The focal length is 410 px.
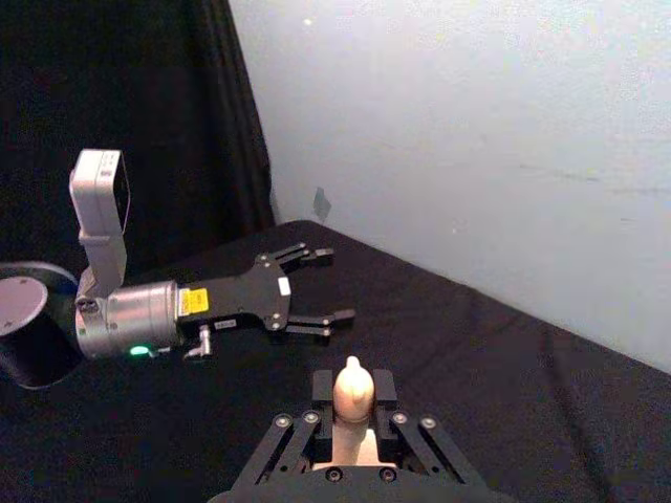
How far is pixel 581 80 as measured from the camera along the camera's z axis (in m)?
0.367

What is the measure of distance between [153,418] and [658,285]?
502mm

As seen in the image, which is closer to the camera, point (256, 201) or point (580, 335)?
point (580, 335)

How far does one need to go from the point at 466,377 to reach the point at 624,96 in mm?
290

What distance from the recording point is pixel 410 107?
1.784 ft

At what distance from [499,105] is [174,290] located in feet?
1.239

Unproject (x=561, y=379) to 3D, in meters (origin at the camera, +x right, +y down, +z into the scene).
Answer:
(0.220, 0.124, 0.395)

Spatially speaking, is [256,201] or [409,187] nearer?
[409,187]

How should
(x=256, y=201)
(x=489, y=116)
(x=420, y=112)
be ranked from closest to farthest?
(x=489, y=116) < (x=420, y=112) < (x=256, y=201)

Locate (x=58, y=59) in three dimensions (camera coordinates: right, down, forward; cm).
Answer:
(-47.9, -33.6, 71.2)

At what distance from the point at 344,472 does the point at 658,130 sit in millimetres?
386

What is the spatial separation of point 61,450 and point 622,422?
506 millimetres

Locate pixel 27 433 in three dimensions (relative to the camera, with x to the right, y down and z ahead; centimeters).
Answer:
(-30.8, 18.3, 41.2)

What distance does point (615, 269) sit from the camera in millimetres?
401

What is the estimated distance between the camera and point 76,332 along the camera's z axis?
0.318 metres

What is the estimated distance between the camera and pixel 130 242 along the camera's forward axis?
2.824 feet

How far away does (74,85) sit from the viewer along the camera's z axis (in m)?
0.735

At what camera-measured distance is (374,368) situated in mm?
447

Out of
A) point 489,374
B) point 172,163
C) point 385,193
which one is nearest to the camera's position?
point 489,374

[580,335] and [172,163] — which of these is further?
[172,163]

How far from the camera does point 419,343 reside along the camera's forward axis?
474mm

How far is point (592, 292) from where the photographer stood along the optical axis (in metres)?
0.429

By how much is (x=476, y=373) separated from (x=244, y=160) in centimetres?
68.5
